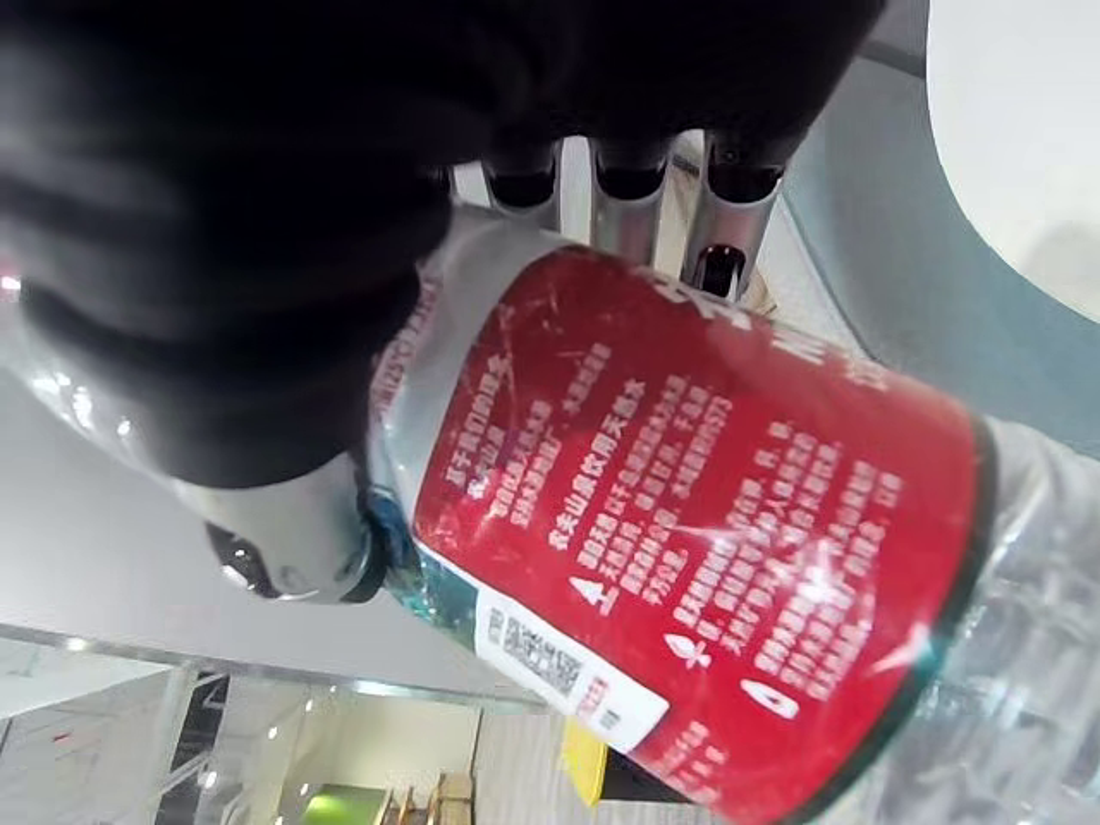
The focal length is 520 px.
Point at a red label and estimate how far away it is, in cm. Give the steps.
Pixel: (731, 506)
Endpoints: (436, 443), (927, 643)
Apparent span = √((927 − 436)² + (643 − 443)²) = 530 px
Real span ≈ 7.3 cm
Distance from the camera = focal length × real span ÷ apparent span = 520 × 7.3 ÷ 530 = 7.2 cm
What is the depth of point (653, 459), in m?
0.08
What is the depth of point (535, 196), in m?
0.12
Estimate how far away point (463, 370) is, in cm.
8.2
